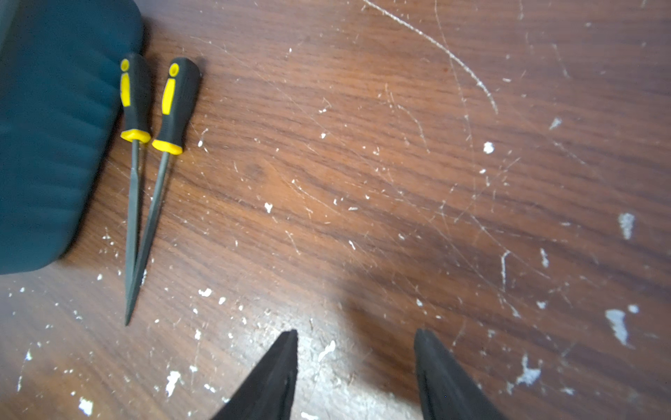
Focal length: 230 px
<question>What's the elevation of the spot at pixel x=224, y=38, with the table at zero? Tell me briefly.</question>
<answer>Measured up from the table, the spot at pixel x=224, y=38 is at 0 centimetres.</answer>
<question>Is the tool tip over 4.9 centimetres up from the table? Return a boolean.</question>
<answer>false</answer>
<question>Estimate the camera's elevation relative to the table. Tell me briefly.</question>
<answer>The camera is 13 centimetres above the table.</answer>
